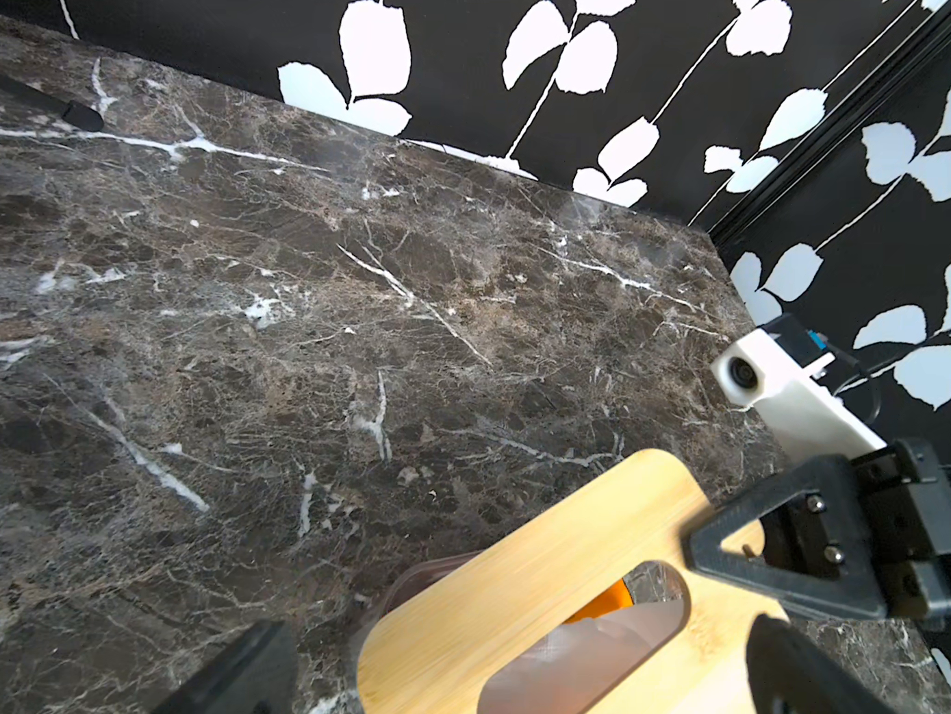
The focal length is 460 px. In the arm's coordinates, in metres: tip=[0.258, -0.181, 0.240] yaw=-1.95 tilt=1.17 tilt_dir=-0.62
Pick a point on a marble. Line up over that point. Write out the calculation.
Marble: at (283, 349)
Going straight down, the gripper lands at: (378, 686)
Error right in the image ≈ -0.079 m
Error up in the image ≈ 0.203 m
Image right, in the arm's axes = (cos(yaw), sin(yaw)) = (cos(-1.95), sin(-1.95)) = (-0.370, -0.929)
Image up, in the arm's axes = (-sin(yaw), cos(yaw)) = (0.929, -0.370)
Move = error right × image right + error up × image up = -0.079 × (-0.370, -0.929) + 0.203 × (0.929, -0.370) = (0.218, -0.002) m
Target = tip + move = (0.258, -0.181) + (0.218, -0.002) = (0.476, -0.183) m
Length of the move = √(0.218² + (-0.002)²) = 0.218 m
Already lined up (within 0.02 m)? 0.218 ≥ 0.02, so no
